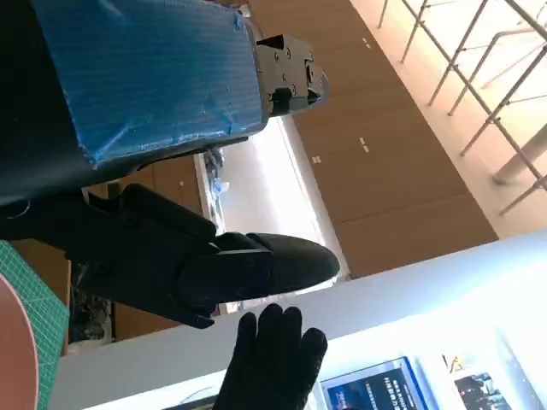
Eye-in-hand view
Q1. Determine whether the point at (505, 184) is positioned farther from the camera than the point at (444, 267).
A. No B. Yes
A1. B.

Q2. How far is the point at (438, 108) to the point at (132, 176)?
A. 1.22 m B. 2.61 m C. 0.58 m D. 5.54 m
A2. B.

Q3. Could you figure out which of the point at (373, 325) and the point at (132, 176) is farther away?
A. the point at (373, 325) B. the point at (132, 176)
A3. B.

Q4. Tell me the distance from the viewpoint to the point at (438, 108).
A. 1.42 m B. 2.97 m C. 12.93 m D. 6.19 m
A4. B.

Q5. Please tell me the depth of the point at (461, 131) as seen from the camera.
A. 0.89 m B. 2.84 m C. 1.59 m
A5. B.

